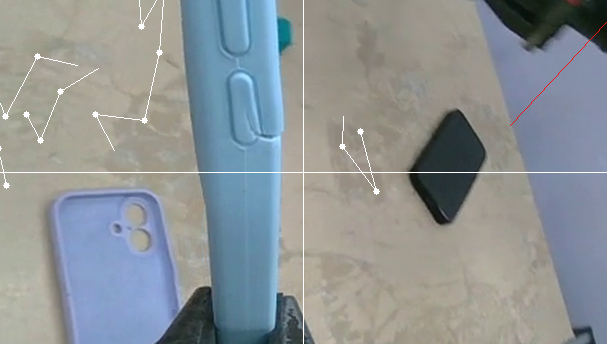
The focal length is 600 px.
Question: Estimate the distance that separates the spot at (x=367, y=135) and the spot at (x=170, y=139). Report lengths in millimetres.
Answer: ~232 mm

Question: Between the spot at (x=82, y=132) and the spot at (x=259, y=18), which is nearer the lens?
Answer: The spot at (x=259, y=18)

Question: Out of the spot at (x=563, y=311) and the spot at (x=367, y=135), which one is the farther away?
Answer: The spot at (x=563, y=311)

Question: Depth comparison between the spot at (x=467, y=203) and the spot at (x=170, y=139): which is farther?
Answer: The spot at (x=467, y=203)

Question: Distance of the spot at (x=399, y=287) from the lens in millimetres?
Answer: ~568 mm

